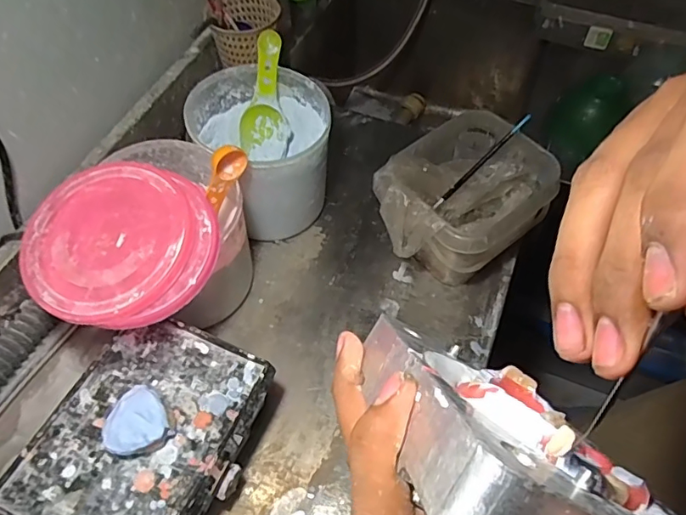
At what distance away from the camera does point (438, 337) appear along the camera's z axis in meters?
0.604

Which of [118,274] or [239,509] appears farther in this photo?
[239,509]

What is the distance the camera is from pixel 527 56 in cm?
106.6

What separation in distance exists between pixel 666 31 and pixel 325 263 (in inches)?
25.38

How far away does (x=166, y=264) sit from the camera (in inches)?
18.05

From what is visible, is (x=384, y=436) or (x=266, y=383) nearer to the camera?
(x=384, y=436)

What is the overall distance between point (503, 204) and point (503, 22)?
0.547 meters

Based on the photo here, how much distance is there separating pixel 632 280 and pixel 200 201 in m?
0.424

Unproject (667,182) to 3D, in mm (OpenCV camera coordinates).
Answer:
(78, -18, 125)

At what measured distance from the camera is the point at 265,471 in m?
0.524

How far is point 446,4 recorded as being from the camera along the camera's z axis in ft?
3.339

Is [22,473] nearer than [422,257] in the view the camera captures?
Yes

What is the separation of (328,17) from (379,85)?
298 mm

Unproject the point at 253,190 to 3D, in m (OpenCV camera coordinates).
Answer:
(-0.099, -0.074, 0.577)

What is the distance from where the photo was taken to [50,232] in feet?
1.570

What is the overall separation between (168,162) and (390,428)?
48.7 cm

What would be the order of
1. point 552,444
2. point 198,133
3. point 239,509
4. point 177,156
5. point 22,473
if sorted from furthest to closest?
point 198,133, point 177,156, point 239,509, point 22,473, point 552,444

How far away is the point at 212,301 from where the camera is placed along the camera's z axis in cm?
62.1

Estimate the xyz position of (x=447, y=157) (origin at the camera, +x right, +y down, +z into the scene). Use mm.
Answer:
(131, -125, 650)

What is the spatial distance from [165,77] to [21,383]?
1.337 feet

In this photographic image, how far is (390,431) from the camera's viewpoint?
16.2cm

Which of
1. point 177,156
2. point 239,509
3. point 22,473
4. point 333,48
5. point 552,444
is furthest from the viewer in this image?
point 333,48

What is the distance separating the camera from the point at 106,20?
598 millimetres
